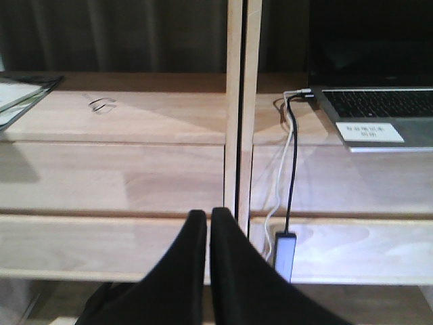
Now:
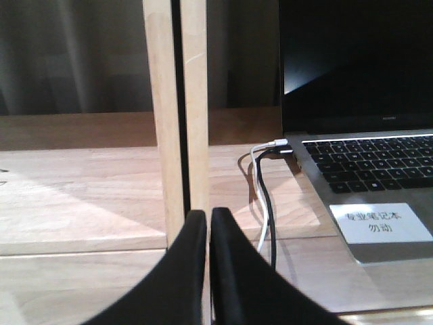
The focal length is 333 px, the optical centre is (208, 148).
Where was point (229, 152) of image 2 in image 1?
[267, 97]
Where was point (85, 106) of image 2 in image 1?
[154, 71]
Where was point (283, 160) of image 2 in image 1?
[307, 102]
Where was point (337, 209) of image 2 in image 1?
[341, 124]
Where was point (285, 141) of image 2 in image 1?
[309, 90]
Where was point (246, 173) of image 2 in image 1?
[279, 108]
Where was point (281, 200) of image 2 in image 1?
[302, 122]
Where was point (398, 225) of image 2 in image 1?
[381, 133]
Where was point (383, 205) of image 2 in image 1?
[373, 123]
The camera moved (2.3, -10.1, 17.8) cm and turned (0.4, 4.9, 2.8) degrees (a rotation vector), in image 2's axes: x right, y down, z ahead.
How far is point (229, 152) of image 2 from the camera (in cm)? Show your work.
In image 1: (267, 97)
Lens distortion: small
With the camera's turn undone = (267, 97) rotated by (-0.4, -4.9, -2.8) degrees = (235, 98)
Parallax in y = 98 - 152 = -54 px
Pixels from centre = 98 - 148 = -50 px
Depth = (focal length × move down - pixels from centre × move ahead) / parallax = (333 × (-10.1) - (-50) × 17.8) / (-54) = (-3363.3 - (-890)) / (-54) = -2473.3 / (-54) = 45.8 cm
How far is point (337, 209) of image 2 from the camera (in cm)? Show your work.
In image 1: (341, 124)
Lens distortion: small
With the camera's turn undone = (341, 124) rotated by (-0.4, -4.9, -2.8) degrees = (308, 121)
Parallax in y = 121 - 209 = -88 px
Pixels from centre = 121 - 148 = -27 px
Depth = (focal length × move down - pixels from centre × move ahead) / parallax = (333 × (-10.1) - (-27) × 17.8) / (-88) = (-3363.3 - (-480.6)) / (-88) = -2882.7 / (-88) = 32.8 cm
